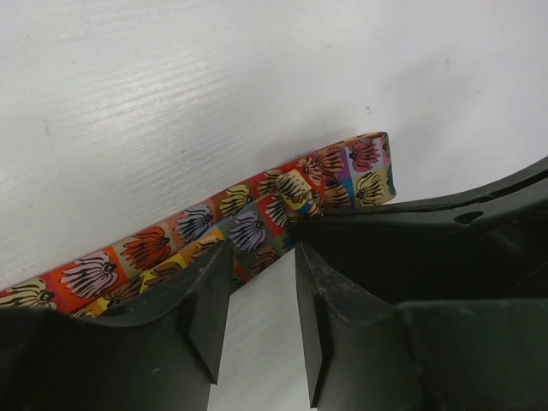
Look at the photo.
Now find how far the point at (377, 111) is from the point at (94, 33). I need it in inches.

Roughly 6.1 in in a straight line.

Now find how far the point at (378, 151) is from the point at (323, 110). I need it in inches.

Roughly 1.5 in in a straight line.

Now find how far the point at (303, 177) is from the point at (251, 265). I need it in inches.

Roughly 1.9 in in a straight line.

Which is nearer to us in this shot, the point at (196, 95) or the point at (323, 110)?

The point at (196, 95) is in front.

Camera distance of the point at (251, 265) in inches?

6.4 in or so.

the depth at the point at (377, 111) in inches?

Roughly 8.1 in.

